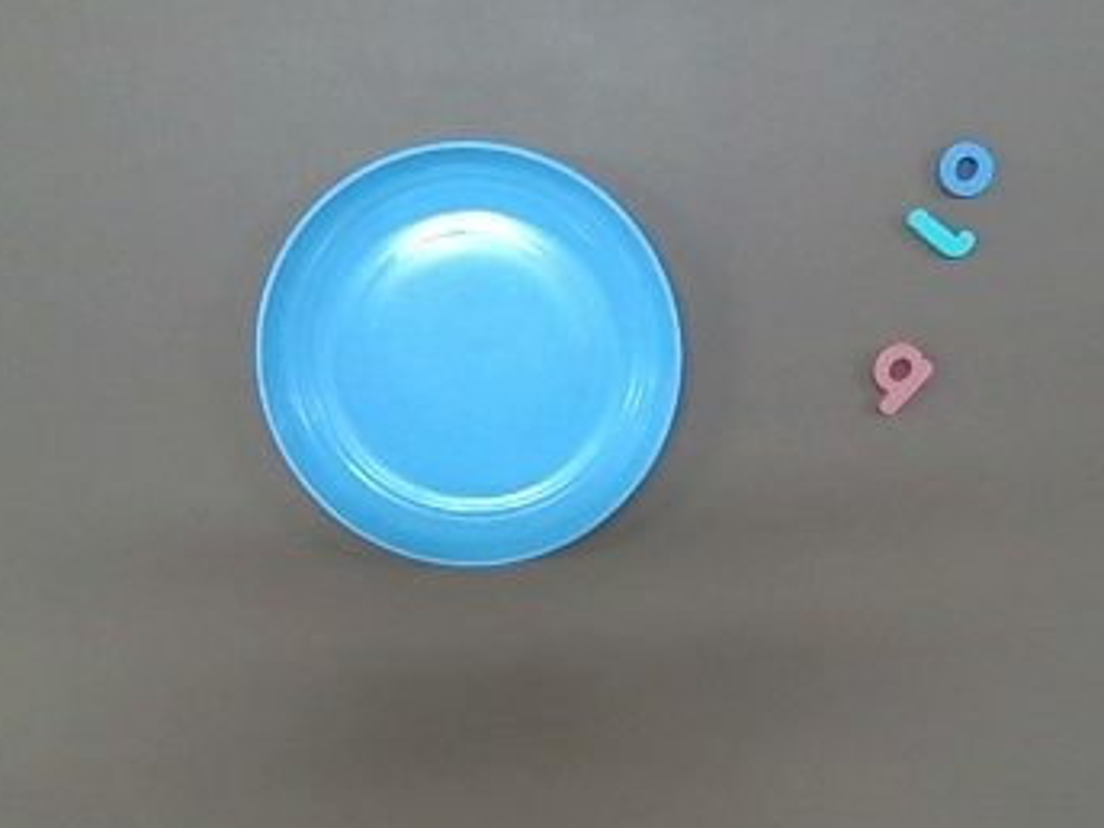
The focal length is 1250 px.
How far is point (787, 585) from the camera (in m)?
0.622
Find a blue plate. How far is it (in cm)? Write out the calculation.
Position in the image: (466, 319)
Endpoints: (258, 353), (681, 353)
Size in the image = 681 - 258 = 423 px
Physical size ≈ 19.7 cm
Depth = focal length × physical size / size in the image = 1250 × 19.7 / 423 = 58.2 cm
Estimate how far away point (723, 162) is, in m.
0.585
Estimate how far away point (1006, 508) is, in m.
0.615
